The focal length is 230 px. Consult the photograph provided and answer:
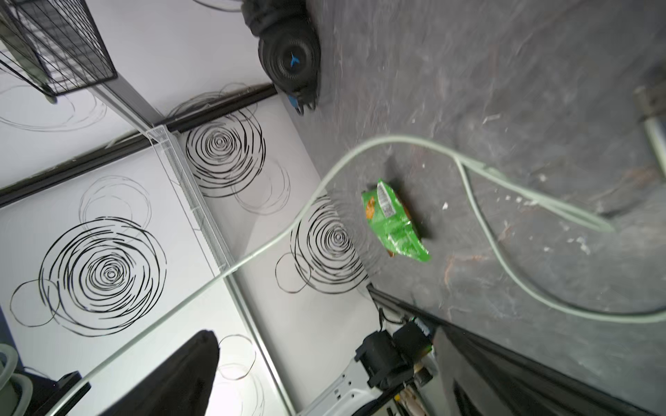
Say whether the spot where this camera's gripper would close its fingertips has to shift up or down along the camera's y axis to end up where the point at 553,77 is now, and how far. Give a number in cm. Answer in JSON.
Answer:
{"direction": "up", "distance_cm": 12.8}

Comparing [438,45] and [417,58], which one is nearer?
[438,45]

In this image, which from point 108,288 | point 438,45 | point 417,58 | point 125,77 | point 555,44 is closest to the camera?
point 555,44

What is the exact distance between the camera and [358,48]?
30.8cm

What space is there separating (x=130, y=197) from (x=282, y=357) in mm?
667

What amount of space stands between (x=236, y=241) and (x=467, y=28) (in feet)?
2.43

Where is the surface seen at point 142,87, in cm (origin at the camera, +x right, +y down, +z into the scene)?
(-48.6, -29.8, 61.7)

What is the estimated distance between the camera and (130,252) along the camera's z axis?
2.302 ft

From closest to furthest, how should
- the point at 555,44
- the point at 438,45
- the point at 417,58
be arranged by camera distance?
the point at 555,44 → the point at 438,45 → the point at 417,58

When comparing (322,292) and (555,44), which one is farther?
(322,292)

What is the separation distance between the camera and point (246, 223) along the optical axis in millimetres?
771

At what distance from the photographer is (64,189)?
698mm

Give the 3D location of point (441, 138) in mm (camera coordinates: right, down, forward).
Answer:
(124, -68, 249)

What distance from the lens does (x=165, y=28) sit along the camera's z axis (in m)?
0.52

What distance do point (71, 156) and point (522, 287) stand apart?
1066 millimetres

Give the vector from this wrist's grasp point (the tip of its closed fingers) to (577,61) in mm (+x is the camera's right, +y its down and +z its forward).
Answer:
(148, -130, 42)

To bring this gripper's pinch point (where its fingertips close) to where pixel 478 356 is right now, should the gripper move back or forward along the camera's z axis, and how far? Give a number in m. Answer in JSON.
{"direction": "back", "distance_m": 0.021}

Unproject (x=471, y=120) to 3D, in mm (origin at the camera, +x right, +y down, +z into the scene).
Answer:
(132, -73, 210)

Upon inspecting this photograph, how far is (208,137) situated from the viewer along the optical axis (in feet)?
2.60

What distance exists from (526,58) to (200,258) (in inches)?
32.15

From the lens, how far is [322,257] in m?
0.79

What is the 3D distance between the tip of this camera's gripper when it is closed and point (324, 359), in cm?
76.9

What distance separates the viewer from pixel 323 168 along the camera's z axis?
68.2 cm

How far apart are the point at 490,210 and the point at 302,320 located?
668 mm

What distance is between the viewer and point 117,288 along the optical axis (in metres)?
0.68

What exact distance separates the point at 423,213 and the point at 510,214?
0.12 metres

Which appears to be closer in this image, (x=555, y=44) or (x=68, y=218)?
(x=555, y=44)
